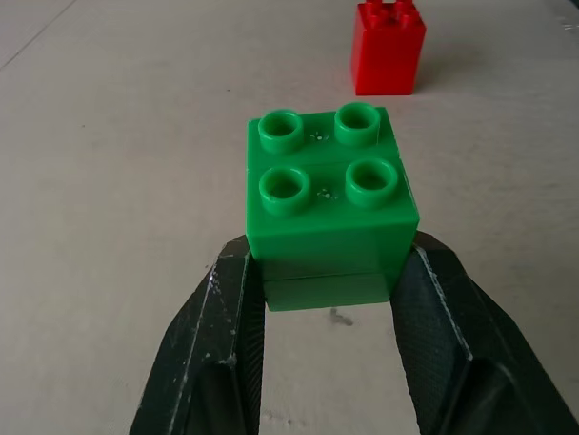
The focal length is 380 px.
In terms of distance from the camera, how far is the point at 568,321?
119 millimetres

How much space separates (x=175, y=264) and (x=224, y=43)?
0.173 m

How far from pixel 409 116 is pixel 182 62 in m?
0.145

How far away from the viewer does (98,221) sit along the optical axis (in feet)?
0.516

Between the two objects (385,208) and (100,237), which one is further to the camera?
(100,237)

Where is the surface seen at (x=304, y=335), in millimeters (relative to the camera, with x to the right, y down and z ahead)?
(4, 35, 113)

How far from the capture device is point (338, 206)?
7.4cm

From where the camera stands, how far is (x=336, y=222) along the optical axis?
72 millimetres

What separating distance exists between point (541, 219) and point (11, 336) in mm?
201

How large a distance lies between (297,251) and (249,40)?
0.218 m

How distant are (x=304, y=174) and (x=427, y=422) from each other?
0.172ft

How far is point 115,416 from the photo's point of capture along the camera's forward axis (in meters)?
0.109

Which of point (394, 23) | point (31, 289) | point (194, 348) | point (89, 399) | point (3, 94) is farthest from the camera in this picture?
point (3, 94)

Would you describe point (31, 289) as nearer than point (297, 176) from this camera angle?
No

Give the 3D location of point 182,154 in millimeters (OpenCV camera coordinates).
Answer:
(-52, -31, 182)

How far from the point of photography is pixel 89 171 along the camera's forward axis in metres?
0.177

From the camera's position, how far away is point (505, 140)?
0.179m

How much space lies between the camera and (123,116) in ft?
0.667

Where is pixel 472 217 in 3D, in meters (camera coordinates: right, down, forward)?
(0.074, 0.000, 0.151)

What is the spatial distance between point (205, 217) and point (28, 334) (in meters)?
0.074

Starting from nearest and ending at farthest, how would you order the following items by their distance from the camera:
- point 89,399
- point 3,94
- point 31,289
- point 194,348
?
point 194,348 → point 89,399 → point 31,289 → point 3,94

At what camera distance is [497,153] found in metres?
0.174

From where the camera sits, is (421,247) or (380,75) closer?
(421,247)
